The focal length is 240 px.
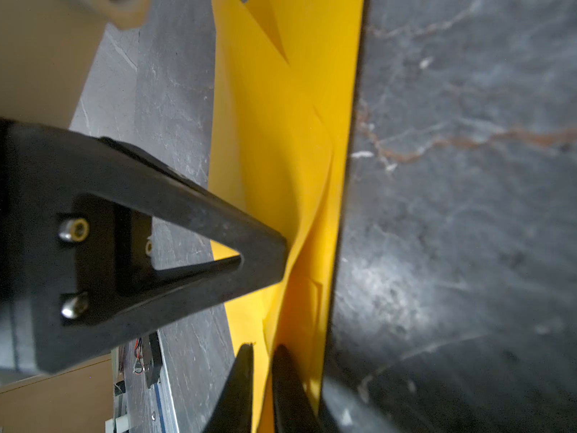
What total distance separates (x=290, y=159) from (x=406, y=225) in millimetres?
43

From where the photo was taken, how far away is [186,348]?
19.4 centimetres

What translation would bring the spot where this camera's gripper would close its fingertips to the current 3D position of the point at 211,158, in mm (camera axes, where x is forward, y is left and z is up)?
(47, 36, 83)

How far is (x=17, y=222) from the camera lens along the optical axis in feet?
0.178

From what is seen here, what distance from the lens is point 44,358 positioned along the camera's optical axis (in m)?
0.061

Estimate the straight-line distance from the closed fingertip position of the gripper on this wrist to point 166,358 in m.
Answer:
0.223

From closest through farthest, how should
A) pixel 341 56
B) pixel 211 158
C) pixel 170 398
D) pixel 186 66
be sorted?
pixel 341 56
pixel 211 158
pixel 186 66
pixel 170 398

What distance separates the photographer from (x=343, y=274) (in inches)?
2.92

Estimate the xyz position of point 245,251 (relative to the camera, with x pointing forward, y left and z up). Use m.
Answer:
(0.078, 0.014, -0.011)

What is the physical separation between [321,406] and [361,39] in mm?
105

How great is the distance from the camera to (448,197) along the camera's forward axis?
0.054 meters

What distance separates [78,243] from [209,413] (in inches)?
5.98

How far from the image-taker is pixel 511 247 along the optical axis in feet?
0.154

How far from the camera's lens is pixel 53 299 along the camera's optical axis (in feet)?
0.198

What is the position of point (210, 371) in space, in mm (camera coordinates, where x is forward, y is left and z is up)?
(155, 52, -95)

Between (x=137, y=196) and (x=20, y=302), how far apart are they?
40 millimetres

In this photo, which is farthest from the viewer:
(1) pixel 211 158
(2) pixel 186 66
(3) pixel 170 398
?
(3) pixel 170 398

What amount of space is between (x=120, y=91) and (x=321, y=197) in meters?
0.518

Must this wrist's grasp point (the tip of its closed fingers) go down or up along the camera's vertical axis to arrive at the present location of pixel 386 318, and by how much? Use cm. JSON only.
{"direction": "up", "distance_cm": 2.6}

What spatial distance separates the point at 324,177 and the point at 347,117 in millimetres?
17

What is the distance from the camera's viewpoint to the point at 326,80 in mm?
74

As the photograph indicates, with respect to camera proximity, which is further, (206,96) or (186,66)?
(186,66)

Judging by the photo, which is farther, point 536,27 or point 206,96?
point 206,96

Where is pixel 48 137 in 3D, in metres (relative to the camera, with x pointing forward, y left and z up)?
(0.054, 0.060, 0.019)

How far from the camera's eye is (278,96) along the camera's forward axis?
3.51 inches

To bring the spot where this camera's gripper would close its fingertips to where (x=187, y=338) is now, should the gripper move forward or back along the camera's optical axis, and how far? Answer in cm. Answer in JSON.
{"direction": "forward", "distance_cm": 9.8}
